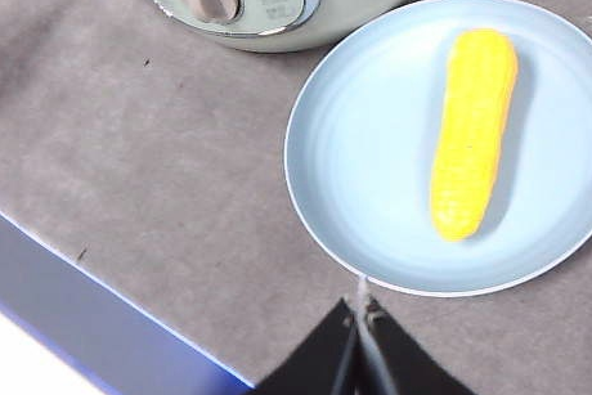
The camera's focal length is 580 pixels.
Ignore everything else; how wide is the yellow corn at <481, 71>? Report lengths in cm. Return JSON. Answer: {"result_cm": 3.4}
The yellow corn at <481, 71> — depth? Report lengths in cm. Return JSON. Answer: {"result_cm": 33.3}
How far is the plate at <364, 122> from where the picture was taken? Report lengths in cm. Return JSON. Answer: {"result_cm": 37.7}
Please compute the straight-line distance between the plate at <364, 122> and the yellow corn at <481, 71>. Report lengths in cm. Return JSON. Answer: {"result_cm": 8.3}
